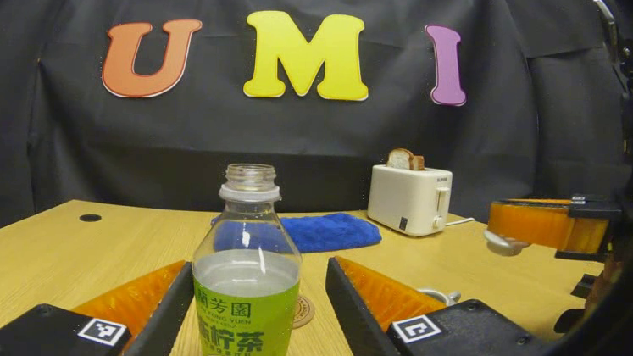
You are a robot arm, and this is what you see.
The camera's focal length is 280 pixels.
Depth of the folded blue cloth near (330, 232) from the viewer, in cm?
50.7 cm

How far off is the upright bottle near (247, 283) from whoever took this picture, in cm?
12.2 cm

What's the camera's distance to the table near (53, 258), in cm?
24.0 cm

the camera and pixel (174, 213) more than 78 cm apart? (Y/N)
N

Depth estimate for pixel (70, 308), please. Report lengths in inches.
6.7 in

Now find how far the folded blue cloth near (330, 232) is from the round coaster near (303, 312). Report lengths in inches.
9.4 in

